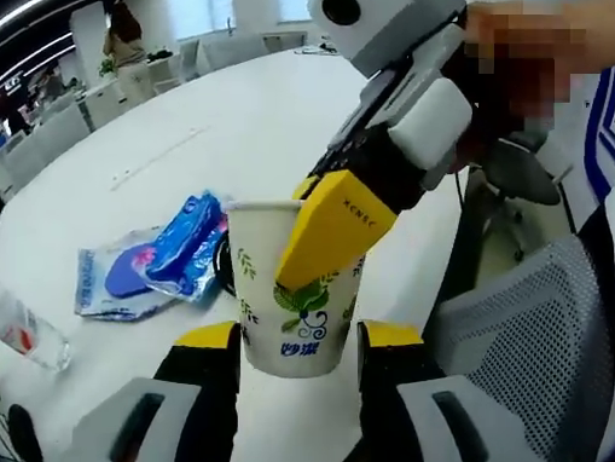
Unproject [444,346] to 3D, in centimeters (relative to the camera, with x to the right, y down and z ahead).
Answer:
(13.1, 11.3, 20.2)

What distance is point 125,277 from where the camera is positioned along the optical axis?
9.91 inches

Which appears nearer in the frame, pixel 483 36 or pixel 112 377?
pixel 483 36

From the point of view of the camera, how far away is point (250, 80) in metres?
0.82

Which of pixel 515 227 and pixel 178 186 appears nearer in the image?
pixel 178 186

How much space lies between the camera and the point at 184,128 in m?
0.56

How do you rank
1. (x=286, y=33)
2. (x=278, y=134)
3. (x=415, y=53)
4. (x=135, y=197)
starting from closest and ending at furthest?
1. (x=415, y=53)
2. (x=135, y=197)
3. (x=278, y=134)
4. (x=286, y=33)

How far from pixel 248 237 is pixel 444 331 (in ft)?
0.70

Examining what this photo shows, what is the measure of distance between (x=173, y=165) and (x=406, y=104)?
1.566 feet

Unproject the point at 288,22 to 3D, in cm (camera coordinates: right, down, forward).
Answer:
(-19.3, -223.9, 207.9)

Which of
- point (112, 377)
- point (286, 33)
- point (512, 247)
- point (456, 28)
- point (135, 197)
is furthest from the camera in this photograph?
point (286, 33)

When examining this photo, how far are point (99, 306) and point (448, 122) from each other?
36.0 centimetres

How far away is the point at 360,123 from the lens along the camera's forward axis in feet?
0.37

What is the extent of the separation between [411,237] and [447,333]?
12.9 cm

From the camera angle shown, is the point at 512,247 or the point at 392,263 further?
the point at 512,247

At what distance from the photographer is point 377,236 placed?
0.09 m

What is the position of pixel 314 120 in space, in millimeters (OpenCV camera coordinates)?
(17, -243, 526)

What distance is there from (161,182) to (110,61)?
3577 mm

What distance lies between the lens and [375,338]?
9.6cm

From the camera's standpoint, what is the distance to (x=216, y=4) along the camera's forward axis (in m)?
2.23

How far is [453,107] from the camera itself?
0.230 ft

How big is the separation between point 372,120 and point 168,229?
29.3 cm

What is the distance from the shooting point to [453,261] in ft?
0.88
